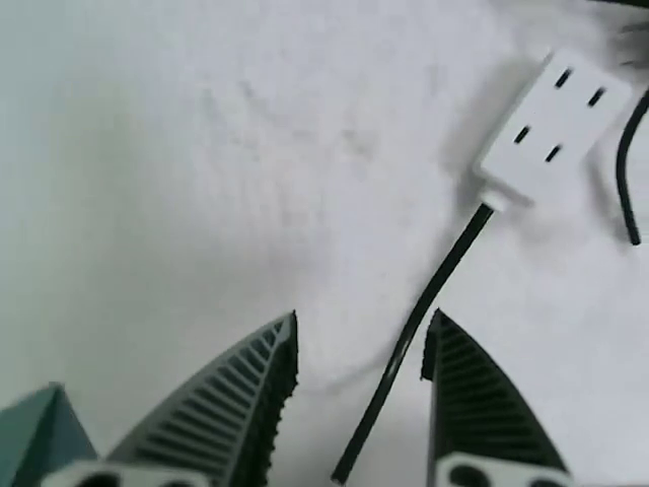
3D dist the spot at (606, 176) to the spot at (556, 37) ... 2.3 inches
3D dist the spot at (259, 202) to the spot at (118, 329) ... 4.2 inches
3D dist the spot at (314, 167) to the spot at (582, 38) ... 4.7 inches
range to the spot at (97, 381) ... 10.0 inches
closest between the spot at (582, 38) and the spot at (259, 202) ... the spot at (582, 38)
